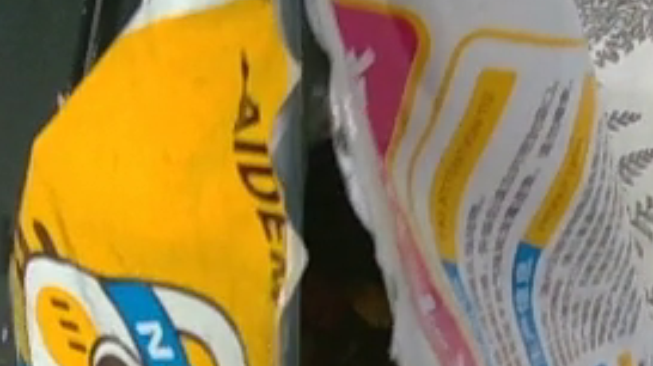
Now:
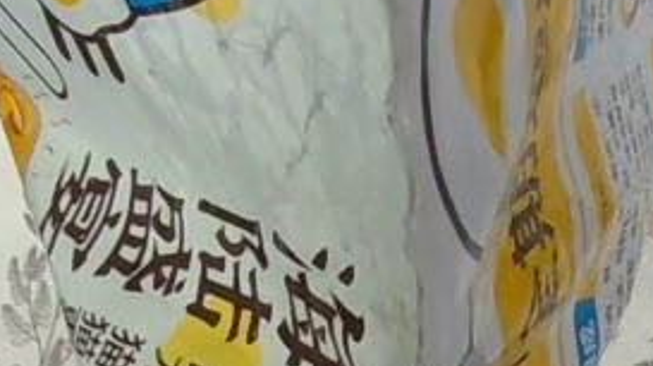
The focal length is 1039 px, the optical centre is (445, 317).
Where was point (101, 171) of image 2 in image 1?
out of view
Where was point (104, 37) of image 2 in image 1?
out of view
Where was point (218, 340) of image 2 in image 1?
out of view
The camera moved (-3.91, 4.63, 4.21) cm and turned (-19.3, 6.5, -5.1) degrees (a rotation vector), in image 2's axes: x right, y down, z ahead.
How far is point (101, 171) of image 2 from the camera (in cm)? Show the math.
In image 1: out of view, so can't triangulate
Depth by eye ≈ 19.5 cm
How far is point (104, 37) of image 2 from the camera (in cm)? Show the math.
In image 1: out of view, so can't triangulate
Depth by eye ≈ 17.6 cm
